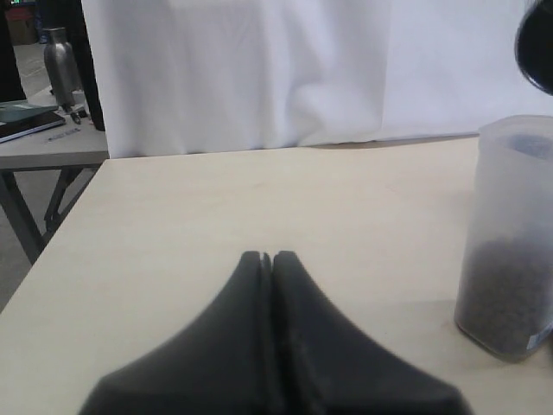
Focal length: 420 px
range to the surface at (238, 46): 58.9 centimeters.
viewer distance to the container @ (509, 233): 25.8 centimeters.
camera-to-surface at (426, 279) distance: 39.4 centimeters.
